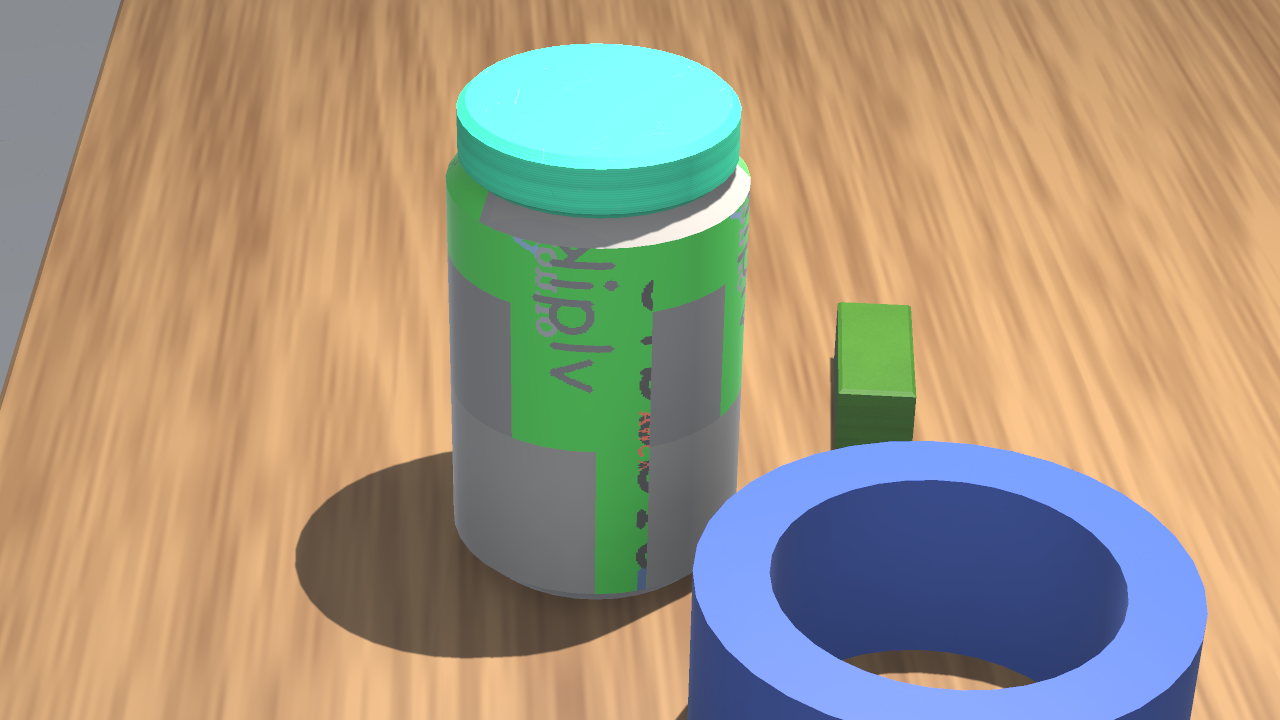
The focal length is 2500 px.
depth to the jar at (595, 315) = 56 centimeters.
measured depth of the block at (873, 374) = 66 centimeters.
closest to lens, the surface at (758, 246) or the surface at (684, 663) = The surface at (684, 663).
